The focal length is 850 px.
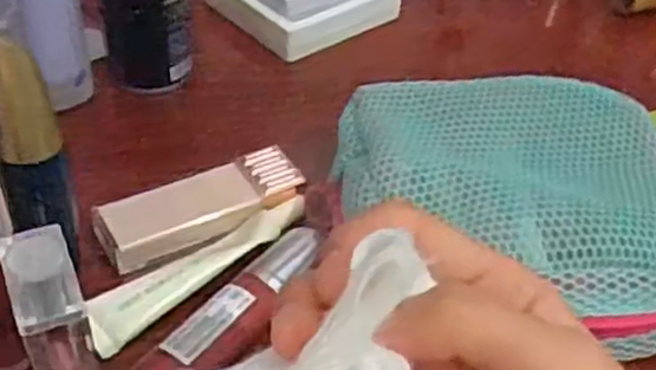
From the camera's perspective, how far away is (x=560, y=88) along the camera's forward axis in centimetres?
39.7

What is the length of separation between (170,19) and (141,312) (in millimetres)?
163

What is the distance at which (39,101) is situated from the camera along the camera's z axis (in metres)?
0.29

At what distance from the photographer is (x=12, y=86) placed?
0.28 meters

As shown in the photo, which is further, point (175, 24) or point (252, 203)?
point (175, 24)

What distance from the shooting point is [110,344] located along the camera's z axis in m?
0.32

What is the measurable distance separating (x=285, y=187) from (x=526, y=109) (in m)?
0.12

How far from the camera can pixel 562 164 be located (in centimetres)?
36.4

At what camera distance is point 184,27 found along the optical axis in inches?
17.37

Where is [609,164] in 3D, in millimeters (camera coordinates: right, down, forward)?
(120, -8, 364)

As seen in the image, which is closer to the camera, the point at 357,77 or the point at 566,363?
the point at 566,363

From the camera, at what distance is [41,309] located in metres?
0.26

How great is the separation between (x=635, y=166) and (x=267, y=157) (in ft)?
0.53

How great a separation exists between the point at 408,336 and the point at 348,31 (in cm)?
32.5

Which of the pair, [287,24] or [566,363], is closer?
[566,363]

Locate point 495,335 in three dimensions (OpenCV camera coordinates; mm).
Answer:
(38, 34, 195)

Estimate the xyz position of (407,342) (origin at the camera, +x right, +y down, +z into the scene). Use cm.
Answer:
(1.8, 3.6, 19.6)

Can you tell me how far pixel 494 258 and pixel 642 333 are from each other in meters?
0.12

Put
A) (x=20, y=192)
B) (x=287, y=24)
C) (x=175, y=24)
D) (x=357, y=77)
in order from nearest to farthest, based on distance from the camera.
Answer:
(x=20, y=192) < (x=175, y=24) < (x=287, y=24) < (x=357, y=77)

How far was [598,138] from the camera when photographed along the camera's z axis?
1.227ft

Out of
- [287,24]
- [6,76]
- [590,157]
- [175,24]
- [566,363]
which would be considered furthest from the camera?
[287,24]

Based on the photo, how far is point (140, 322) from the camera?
33.1 centimetres

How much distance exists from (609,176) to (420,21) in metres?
0.30
